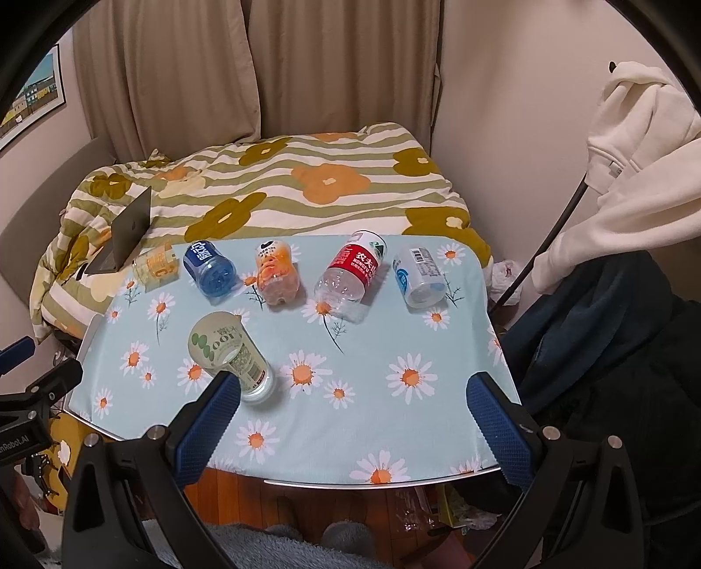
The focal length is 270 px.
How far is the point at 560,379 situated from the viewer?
0.849 feet

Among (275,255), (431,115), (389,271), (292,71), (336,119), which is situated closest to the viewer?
(275,255)

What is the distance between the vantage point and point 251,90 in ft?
3.238

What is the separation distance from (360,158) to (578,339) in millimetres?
1088

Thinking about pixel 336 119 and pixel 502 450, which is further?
pixel 336 119

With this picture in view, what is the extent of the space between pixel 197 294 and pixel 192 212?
0.680m

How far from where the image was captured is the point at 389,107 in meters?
1.310

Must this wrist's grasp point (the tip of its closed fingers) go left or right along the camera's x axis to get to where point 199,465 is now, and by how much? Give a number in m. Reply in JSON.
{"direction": "left", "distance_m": 0.055}

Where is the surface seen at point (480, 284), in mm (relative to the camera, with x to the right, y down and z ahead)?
(198, -22, 378)

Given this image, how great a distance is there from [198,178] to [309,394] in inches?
45.68

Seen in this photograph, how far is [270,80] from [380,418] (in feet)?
5.213

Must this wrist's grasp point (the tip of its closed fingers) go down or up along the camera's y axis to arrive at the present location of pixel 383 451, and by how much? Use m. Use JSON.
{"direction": "down", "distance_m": 0.134}

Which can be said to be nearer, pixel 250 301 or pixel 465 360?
pixel 465 360

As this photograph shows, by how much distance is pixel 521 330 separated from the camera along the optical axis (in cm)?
32.3

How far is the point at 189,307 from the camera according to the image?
384mm

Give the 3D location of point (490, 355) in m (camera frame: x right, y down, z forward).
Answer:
(0.172, 0.070, 0.294)

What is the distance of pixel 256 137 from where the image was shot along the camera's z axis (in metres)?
1.206

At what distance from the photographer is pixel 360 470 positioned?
0.252 m

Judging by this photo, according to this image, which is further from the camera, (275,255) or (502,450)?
(275,255)

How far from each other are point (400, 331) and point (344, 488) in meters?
0.217

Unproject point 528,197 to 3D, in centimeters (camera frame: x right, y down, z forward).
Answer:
(55.2, -31.6, 66.4)

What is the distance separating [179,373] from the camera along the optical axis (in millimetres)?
315

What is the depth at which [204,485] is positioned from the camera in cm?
77.3

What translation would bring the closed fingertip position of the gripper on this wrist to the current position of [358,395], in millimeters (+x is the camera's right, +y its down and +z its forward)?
(8, 80, 180)

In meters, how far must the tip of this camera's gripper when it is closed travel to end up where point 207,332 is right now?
0.179

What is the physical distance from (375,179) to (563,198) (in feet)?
2.169

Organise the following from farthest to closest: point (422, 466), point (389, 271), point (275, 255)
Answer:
point (389, 271)
point (275, 255)
point (422, 466)
